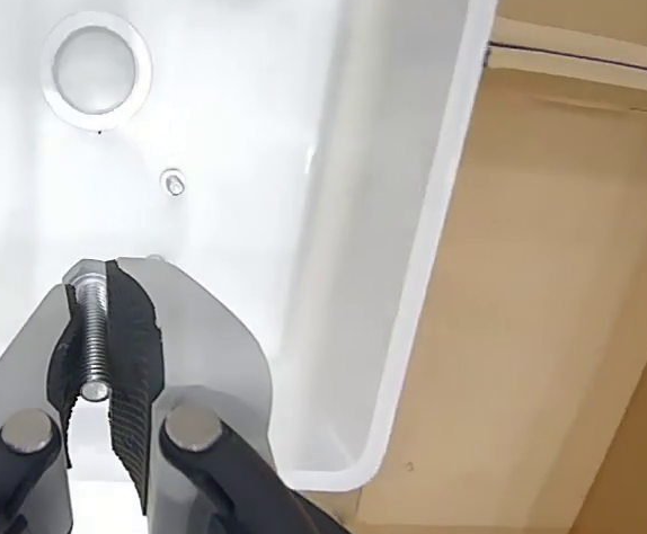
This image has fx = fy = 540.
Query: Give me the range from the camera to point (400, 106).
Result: Roughly 8.8 inches.
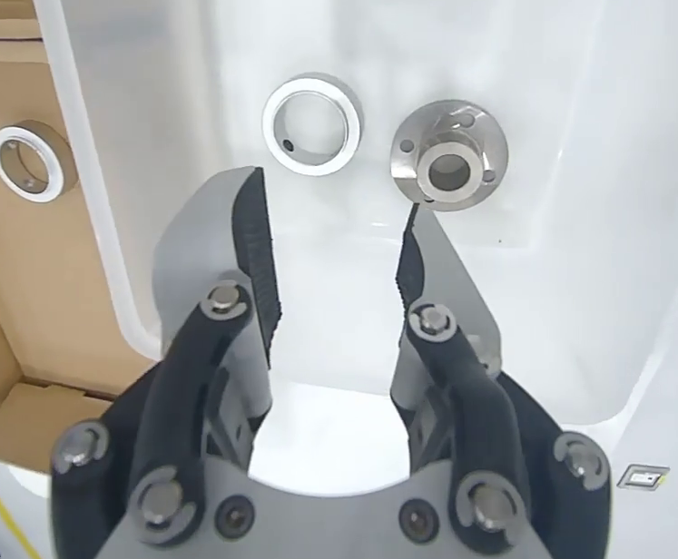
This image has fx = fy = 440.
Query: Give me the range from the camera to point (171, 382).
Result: Roughly 3.0 inches.
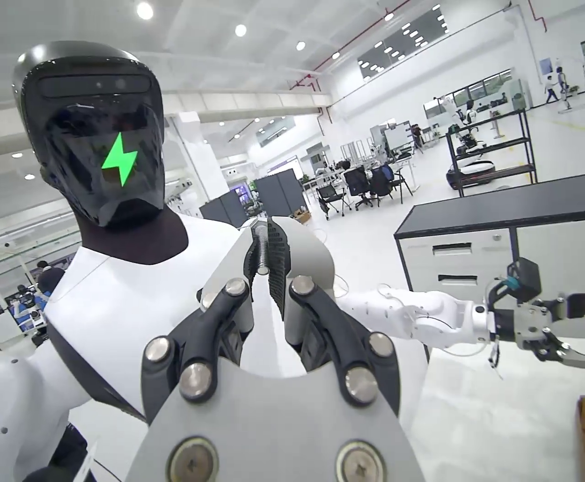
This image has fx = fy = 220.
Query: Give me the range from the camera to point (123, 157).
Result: Roughly 11.2 inches.
